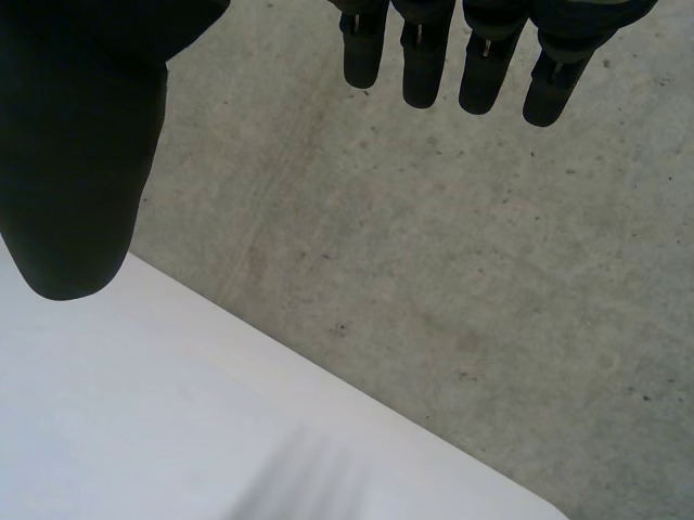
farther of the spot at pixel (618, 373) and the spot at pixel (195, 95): the spot at pixel (195, 95)
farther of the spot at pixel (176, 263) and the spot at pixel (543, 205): the spot at pixel (176, 263)
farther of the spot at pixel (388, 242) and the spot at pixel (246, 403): the spot at pixel (388, 242)
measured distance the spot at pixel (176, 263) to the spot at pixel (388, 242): 382 millimeters
